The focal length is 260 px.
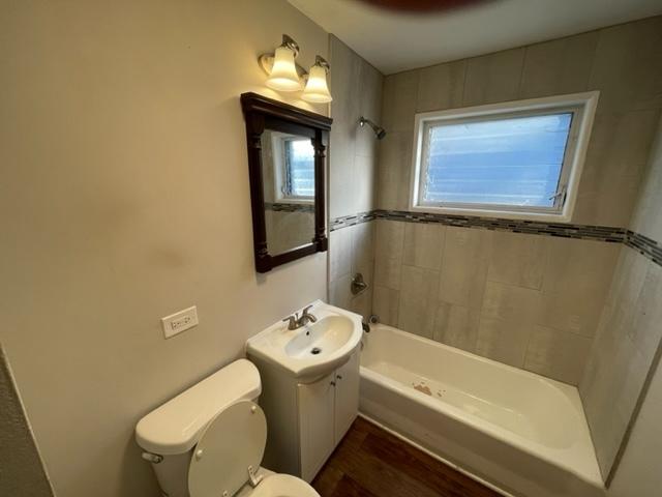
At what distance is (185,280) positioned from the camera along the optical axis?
3.39 feet

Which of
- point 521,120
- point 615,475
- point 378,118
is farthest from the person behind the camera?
point 378,118

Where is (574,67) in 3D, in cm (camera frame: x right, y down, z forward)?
(139, -103, 152)

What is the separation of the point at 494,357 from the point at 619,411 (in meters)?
0.85

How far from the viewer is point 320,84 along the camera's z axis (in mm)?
1276

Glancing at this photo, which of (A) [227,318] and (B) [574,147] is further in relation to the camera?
(B) [574,147]

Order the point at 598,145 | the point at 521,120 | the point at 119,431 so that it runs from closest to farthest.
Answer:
1. the point at 119,431
2. the point at 598,145
3. the point at 521,120

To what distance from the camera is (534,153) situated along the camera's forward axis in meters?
1.80

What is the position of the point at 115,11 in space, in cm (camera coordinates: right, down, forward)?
(-62, -68, 76)

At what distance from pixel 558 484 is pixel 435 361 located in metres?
1.00

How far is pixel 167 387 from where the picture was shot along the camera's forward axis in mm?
1028

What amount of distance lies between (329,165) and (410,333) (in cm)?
167

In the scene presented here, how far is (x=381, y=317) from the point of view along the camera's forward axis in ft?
8.41

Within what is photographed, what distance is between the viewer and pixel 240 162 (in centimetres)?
117

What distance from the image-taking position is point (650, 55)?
135cm

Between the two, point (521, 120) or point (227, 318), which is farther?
point (521, 120)

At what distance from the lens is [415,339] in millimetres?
2357

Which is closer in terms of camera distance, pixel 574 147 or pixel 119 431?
pixel 119 431

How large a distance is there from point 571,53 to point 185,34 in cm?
200

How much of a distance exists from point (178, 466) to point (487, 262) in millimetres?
2073

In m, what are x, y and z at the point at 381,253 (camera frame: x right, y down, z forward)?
(0.46, 0.04, 2.42)

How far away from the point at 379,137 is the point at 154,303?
1.83 meters

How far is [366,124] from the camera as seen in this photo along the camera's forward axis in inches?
78.3
